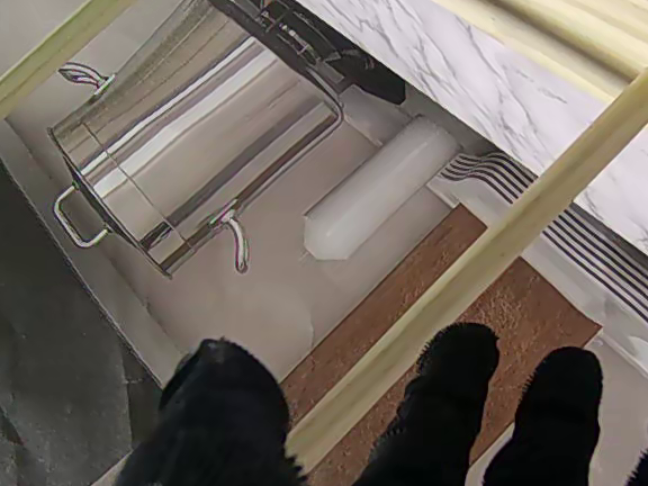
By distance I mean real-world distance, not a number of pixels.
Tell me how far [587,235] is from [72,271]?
1.579ft

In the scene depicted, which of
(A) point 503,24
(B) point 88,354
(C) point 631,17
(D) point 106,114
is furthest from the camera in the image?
(D) point 106,114

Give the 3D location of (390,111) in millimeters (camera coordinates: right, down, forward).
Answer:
(66, -124, 594)

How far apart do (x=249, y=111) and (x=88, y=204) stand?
185mm

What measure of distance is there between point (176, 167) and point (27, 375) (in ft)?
0.767

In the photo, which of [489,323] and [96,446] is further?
[96,446]

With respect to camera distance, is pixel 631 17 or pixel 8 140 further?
pixel 8 140

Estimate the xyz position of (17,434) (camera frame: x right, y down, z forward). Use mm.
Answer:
(-261, 170, 600)

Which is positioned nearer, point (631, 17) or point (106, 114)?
point (631, 17)

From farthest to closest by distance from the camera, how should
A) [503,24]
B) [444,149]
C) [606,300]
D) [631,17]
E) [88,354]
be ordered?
[88,354] → [444,149] → [606,300] → [503,24] → [631,17]

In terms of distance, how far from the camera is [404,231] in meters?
0.538

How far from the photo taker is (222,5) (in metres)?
0.746

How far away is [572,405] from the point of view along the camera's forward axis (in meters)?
0.122

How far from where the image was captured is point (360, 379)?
223 mm

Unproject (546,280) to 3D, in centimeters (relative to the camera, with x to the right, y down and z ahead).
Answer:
(17.9, 3.0, 47.1)

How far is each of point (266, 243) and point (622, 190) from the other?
32.4cm

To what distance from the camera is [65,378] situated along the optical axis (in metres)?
0.602

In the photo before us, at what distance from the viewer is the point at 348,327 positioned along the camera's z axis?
1.724 feet

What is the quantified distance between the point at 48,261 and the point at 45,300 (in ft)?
0.139

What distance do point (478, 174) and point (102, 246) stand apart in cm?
36.8

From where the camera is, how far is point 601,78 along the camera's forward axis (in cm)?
24.8

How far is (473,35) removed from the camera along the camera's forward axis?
1.206ft

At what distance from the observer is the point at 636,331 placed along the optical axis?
1.414 ft
